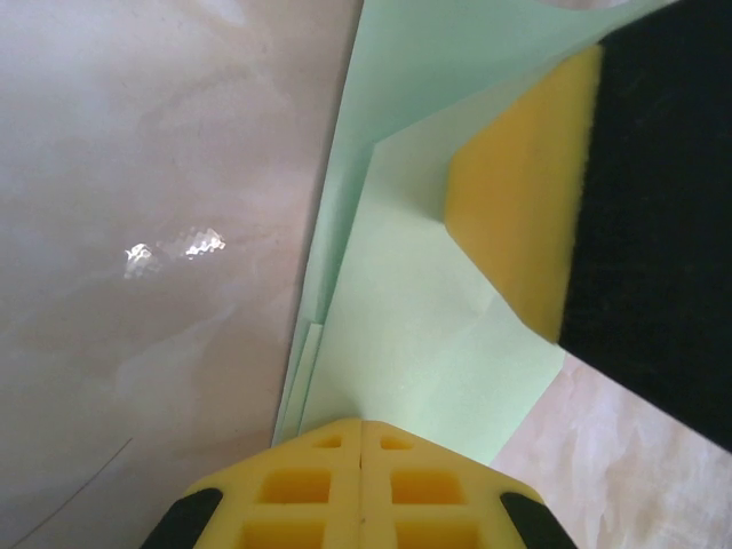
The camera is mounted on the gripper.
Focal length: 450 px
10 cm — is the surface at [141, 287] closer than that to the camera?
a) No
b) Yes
b
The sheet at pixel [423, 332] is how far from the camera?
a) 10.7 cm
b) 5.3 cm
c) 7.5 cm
a
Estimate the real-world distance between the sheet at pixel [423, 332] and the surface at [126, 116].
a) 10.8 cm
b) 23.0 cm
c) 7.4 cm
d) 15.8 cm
c
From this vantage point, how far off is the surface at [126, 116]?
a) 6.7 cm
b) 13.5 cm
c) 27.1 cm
a
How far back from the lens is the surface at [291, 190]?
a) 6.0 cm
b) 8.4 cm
b
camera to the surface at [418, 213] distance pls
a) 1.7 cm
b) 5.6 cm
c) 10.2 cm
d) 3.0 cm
c
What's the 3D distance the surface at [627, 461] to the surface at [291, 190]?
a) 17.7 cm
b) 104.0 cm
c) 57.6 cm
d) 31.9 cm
a
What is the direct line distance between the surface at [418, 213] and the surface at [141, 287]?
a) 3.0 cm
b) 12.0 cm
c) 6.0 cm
c
